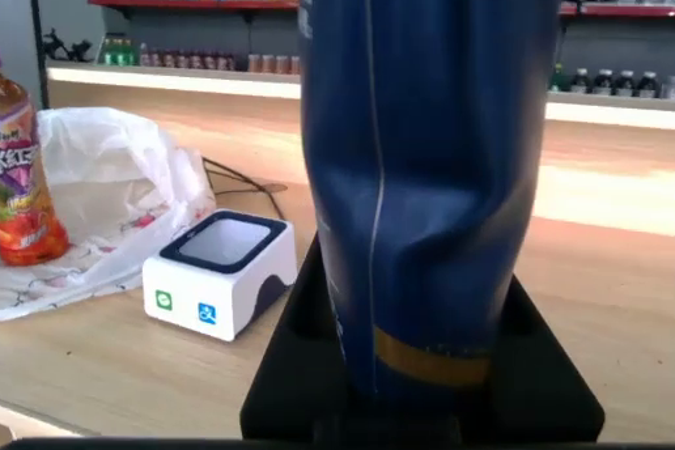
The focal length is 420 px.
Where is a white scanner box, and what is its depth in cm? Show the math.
Position in the image: (217, 276)
Edges: (166, 321), (278, 220)
Size in pixels = sqrt((278 - 166)^2 + (321 - 220)^2) = 151 px
Actual size ≈ 13.4 cm
Distance from the camera = focal length * actual size / size in pixels = 420 * 13.4 / 151 = 37.3 cm
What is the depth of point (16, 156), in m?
0.421
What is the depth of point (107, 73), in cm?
63.1
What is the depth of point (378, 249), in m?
0.055
